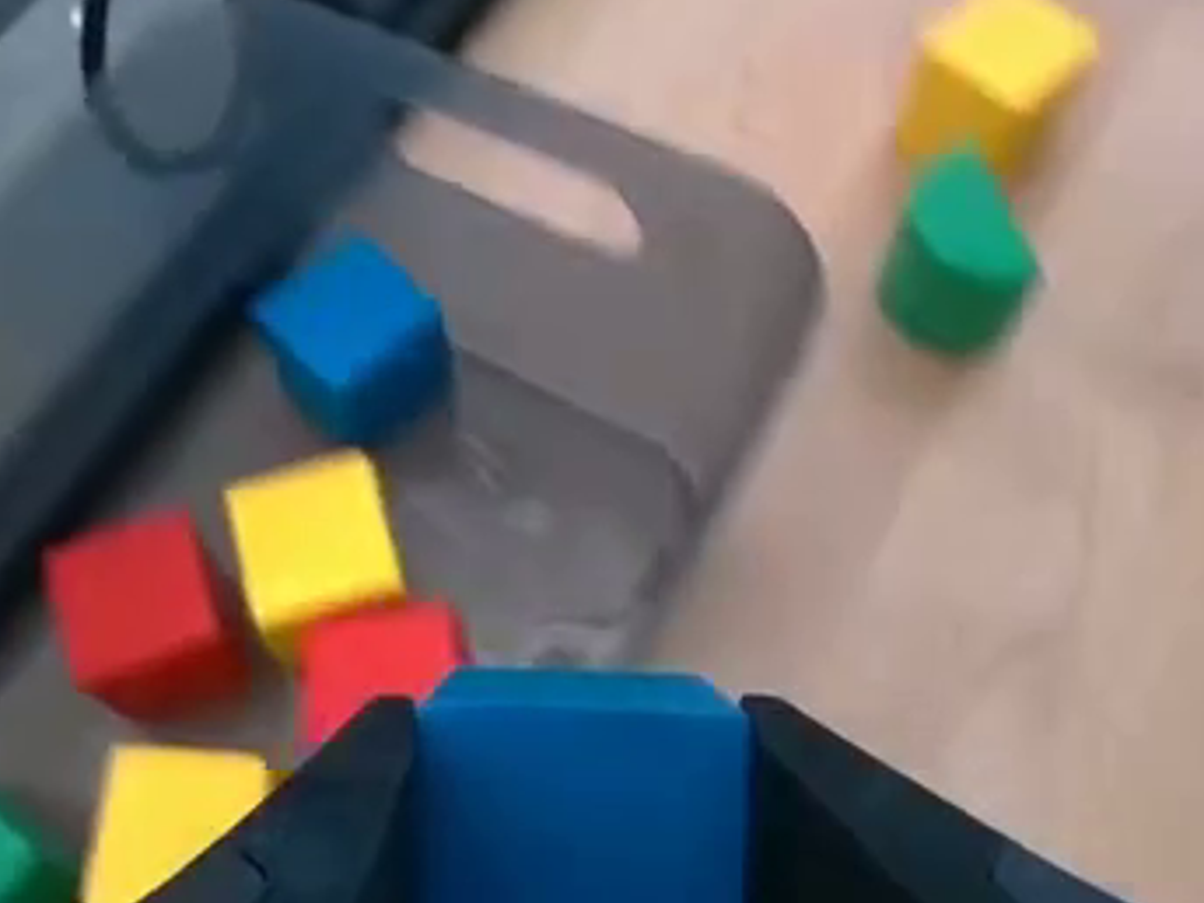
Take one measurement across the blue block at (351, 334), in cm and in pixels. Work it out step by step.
Actual size ≈ 4.1 cm
Endpoints: (303, 270), (414, 419)
Size in the image = √((414 − 303)² + (419 − 270)²) = 186 px
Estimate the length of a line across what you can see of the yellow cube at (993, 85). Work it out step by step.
Actual size ≈ 3.4 cm
Endpoints: (925, 42), (1049, 121)
Size in the image = √((1049 − 925)² + (121 − 42)²) = 147 px
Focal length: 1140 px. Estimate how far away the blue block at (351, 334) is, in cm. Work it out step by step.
Depth = focal length × actual size ÷ size in the image = 1140 × 4.1 ÷ 186 = 25.1 cm
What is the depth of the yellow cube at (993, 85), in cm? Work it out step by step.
Depth = focal length × actual size ÷ size in the image = 1140 × 3.4 ÷ 147 = 26.4 cm
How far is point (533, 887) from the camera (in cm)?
9.9
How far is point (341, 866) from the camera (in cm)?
7.3
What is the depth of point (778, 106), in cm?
29.6
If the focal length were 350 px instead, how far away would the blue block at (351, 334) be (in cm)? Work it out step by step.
Depth = focal length × actual size ÷ size in the image = 350 × 4.1 ÷ 186 = 7.7 cm
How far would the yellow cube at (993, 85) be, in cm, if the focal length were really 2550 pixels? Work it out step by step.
Depth = focal length × actual size ÷ size in the image = 2550 × 3.4 ÷ 147 = 59.0 cm
